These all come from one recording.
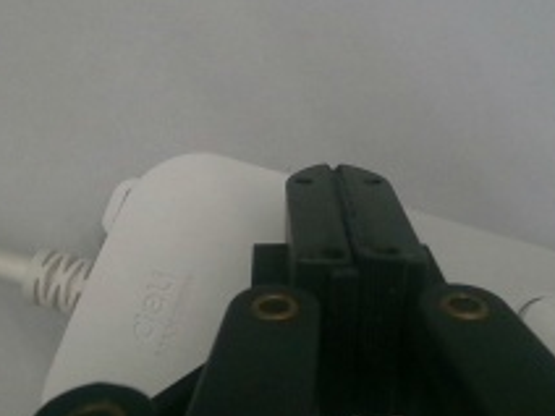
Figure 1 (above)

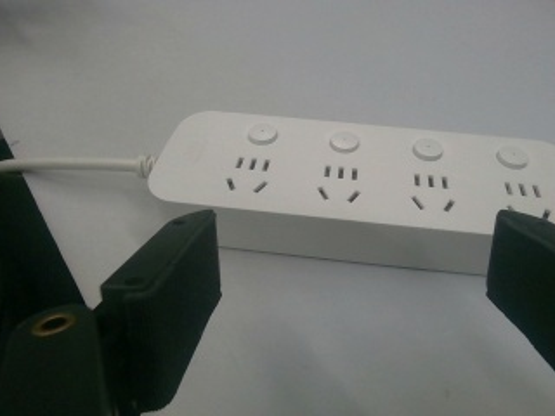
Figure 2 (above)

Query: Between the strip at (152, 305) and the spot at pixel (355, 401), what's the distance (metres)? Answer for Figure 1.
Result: 0.047m.
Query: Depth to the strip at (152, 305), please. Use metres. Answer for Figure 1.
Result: 0.109m.
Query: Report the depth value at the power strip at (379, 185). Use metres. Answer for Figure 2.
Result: 0.169m.
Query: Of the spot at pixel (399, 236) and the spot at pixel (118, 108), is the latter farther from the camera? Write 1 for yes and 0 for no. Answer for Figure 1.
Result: 1
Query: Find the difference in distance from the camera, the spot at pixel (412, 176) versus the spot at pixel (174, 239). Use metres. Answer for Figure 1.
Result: 0.039m.
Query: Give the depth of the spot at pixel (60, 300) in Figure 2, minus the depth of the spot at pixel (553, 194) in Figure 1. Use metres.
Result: 0.036m.
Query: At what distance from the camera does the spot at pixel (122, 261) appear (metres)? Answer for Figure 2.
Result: 0.187m.
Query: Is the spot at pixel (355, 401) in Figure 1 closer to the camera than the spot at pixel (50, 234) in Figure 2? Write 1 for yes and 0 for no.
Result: 1
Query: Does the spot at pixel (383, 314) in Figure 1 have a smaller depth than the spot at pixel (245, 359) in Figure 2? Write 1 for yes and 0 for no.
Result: 1
